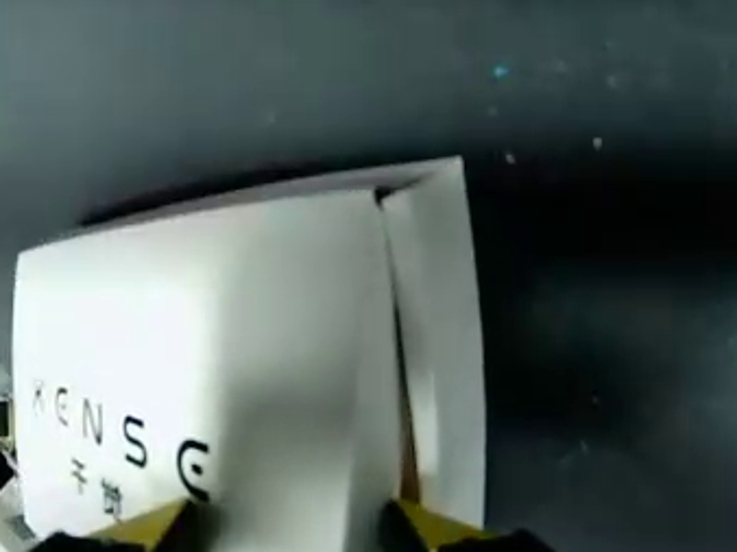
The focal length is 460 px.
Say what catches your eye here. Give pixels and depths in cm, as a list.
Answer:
- box (210,361): 10.7 cm

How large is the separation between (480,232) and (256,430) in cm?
7.5

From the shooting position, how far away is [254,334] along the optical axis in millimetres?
102

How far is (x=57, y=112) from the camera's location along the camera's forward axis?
0.585 feet

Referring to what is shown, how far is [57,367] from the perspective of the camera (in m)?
0.15

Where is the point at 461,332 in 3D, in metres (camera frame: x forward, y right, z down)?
(0.114, 0.024, 0.014)

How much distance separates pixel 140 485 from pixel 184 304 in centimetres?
6.3

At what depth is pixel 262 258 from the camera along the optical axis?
0.10 metres

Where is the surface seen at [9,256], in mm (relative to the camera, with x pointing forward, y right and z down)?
(284, -284, -25)

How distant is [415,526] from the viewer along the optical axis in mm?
84

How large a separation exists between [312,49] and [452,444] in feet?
0.37

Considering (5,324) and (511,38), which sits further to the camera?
(5,324)

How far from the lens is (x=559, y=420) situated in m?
0.13

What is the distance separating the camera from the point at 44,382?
0.504 feet

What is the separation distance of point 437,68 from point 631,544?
0.17m

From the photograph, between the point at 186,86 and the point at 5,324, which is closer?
the point at 186,86

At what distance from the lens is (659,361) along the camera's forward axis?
104mm

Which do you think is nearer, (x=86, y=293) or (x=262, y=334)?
(x=262, y=334)
